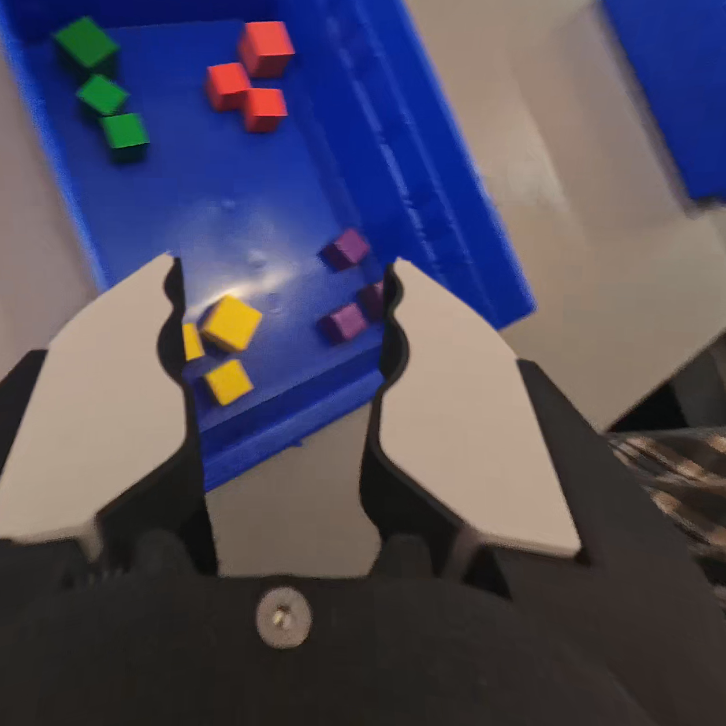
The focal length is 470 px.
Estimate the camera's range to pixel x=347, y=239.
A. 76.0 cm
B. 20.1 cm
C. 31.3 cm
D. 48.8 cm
C. 31.3 cm
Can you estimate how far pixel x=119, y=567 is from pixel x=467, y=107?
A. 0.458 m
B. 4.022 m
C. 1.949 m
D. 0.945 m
A. 0.458 m
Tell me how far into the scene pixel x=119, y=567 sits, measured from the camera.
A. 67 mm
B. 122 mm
A. 67 mm
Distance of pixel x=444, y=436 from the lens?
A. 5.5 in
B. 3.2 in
B. 3.2 in
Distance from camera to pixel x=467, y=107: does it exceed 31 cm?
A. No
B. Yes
B. Yes
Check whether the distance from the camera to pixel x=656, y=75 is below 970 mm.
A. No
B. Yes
B. Yes
